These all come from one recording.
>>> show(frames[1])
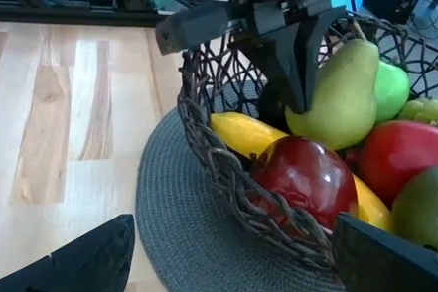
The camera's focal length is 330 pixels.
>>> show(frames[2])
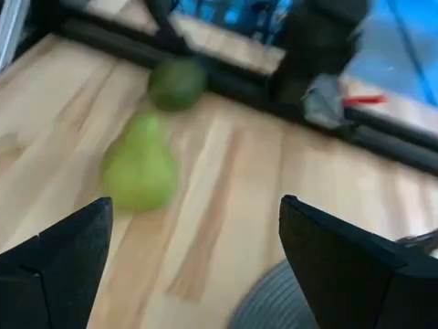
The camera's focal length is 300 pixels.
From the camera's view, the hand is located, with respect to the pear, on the right.
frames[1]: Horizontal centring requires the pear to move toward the left.
